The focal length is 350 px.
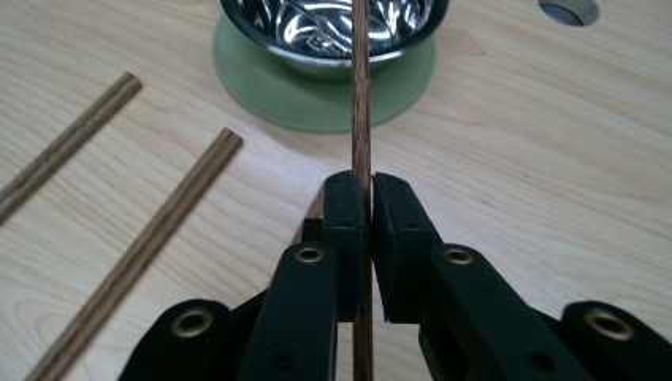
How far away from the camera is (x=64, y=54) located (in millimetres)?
240

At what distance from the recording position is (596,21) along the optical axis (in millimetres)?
274

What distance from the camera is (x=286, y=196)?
20.1 centimetres

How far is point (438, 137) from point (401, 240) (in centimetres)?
16.1

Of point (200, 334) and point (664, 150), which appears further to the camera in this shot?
point (664, 150)

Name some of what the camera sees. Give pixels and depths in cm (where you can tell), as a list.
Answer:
- thin brown wooden stick (360,119): 12.2 cm
- steel bowl (333,54)

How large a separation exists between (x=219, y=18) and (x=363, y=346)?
10.24 inches

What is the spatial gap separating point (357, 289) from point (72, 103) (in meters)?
0.24

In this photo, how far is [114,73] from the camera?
235 millimetres

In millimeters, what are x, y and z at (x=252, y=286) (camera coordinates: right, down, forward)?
(-43, 50, 179)

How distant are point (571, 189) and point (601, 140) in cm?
4.8

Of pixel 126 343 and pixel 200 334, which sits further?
pixel 126 343

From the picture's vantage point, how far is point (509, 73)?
24.7cm

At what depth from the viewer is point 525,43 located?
0.26m

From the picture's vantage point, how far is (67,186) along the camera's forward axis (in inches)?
7.83

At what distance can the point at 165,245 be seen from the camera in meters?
0.19

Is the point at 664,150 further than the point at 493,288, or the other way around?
the point at 664,150

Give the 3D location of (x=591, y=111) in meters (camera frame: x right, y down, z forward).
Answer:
(0.177, -0.054, 0.236)
